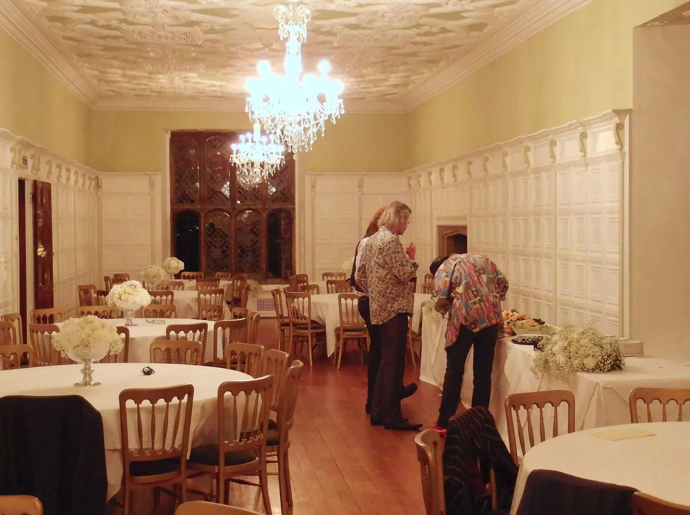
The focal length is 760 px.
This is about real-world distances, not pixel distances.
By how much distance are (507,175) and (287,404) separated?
18.8ft

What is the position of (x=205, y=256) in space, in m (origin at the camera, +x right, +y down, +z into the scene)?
(-2.85, -0.02, 15.45)

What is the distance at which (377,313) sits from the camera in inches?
257

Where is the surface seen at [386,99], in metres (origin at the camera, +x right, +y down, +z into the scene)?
(0.82, -3.12, 14.96)

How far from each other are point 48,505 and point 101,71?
968 cm

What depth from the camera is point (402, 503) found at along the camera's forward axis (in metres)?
4.85

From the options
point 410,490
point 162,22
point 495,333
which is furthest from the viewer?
point 162,22

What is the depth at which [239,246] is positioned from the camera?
15.6 m

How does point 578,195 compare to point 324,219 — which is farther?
point 324,219

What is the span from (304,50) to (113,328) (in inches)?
255

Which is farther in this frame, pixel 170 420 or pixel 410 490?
pixel 410 490

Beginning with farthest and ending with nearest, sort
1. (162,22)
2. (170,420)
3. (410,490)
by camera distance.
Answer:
(162,22) → (410,490) → (170,420)

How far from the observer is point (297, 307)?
33.6 feet

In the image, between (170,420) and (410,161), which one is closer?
(170,420)

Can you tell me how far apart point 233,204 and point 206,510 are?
13.5 meters

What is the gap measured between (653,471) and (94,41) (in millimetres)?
9245

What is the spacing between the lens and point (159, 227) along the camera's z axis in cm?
1497

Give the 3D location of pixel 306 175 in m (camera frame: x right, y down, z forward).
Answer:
(-0.77, -1.65, 15.17)

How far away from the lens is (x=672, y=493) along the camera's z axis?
278 centimetres

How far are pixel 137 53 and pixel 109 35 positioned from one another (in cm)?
102

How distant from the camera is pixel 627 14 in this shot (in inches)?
266

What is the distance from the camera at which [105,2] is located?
8.35m

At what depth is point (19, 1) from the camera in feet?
27.3
